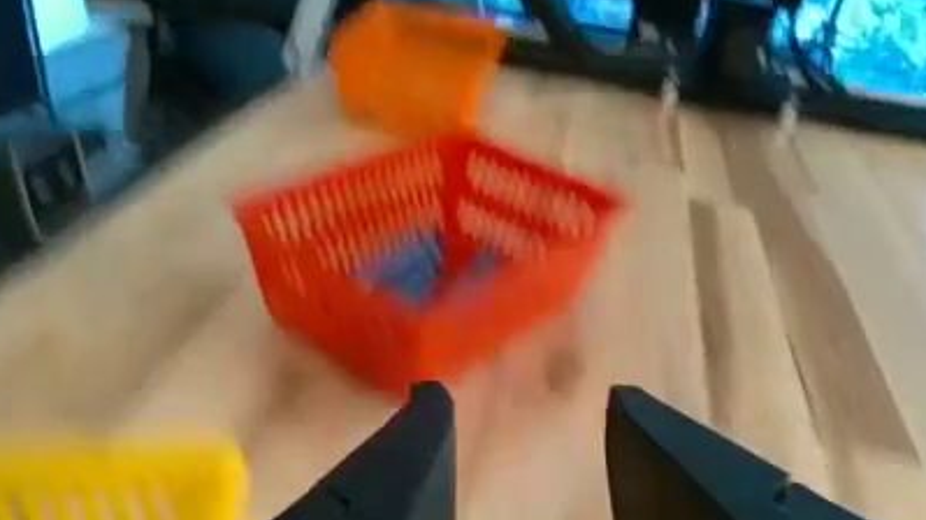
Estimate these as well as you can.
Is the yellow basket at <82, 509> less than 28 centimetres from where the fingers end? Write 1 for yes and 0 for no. 1
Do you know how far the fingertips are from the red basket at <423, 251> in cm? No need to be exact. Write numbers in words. Twenty-nine centimetres.
